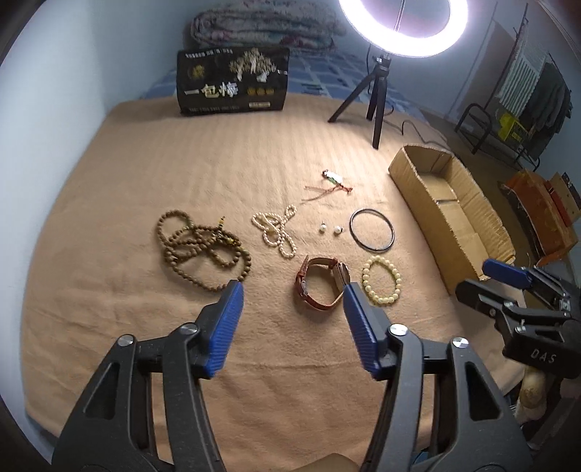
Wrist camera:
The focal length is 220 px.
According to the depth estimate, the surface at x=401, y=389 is 4.7 centimetres from the camera.
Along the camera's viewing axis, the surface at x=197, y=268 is 23.6 centimetres out.
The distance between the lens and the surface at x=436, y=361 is 6.0 centimetres.
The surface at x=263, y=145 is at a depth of 37.4 centimetres.
